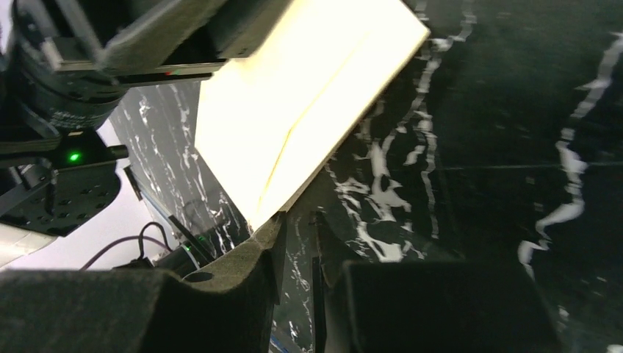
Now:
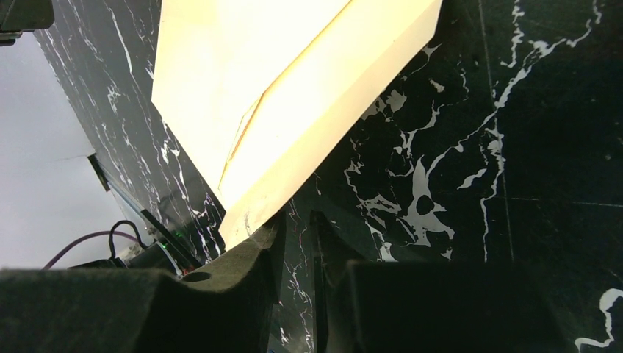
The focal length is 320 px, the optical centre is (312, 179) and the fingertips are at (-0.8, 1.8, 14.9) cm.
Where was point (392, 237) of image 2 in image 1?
[365, 216]
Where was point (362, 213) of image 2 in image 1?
[339, 196]
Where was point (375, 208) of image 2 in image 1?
[349, 190]
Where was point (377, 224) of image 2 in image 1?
[352, 205]
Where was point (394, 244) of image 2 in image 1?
[368, 222]
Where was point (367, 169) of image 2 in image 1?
[339, 155]
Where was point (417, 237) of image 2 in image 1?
[383, 214]
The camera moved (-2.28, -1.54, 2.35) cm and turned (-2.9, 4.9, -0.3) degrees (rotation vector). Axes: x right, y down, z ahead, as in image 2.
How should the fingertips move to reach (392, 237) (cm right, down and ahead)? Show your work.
Same point in image 1: (365, 216)
Lens distortion: small
With the camera's turn undone = (365, 216) rotated by (2.9, -4.9, 0.3) degrees = (337, 200)
Parallax in x = 337 − 392 = -55 px
Pixels from centre = 337 − 312 = 25 px
Depth = (focal length × move right − pixels from centre × move ahead) ÷ parallax = (320 × (-2.28) − 25 × 2.35) ÷ (-55) = (-729.6 − 58.75) ÷ (-55) = -788.35 ÷ (-55) = 14.3 cm
Right of the camera = (x − centre x) × depth ÷ focal length = (392 − 312) × 14.3 ÷ 320 = 3.6 cm
Down from the camera = (y − centre y) × depth ÷ focal length = (237 − 179) × 14.3 ÷ 320 = 2.6 cm
Offset = (right, down, depth) − fingertips = (3.6, 2.6, 14.3) − (-0.8, 1.8, 14.9) = (4.4, 0.8, -0.6) cm
Between the fingers? maybe
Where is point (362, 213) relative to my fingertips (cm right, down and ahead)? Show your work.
Same point in image 1: (339, 196)
Lens distortion: small
With the camera's turn undone = (339, 196) rotated by (2.9, -4.9, 0.3) degrees = (311, 180)
Parallax in x = 311 − 362 = -51 px
Pixels from centre = 311 − 312 = -1 px
Depth = (focal length × move right − pixels from centre × move ahead) ÷ parallax = (320 × (-2.28) − (-1) × 2.35) ÷ (-51) = (-729.6 − (-2.35)) ÷ (-51) = -727.25 ÷ (-51) = 14.3 cm
Right of the camera = (x − centre x) × depth ÷ focal length = (362 − 312) × 14.3 ÷ 320 = 2.2 cm
Down from the camera = (y − centre y) × depth ÷ focal length = (213 − 179) × 14.3 ÷ 320 = 1.5 cm
Offset = (right, down, depth) − fingertips = (2.2, 1.5, 14.3) − (-0.8, 1.8, 14.9) = (3.0, -0.3, -0.6) cm
Between the fingers? maybe
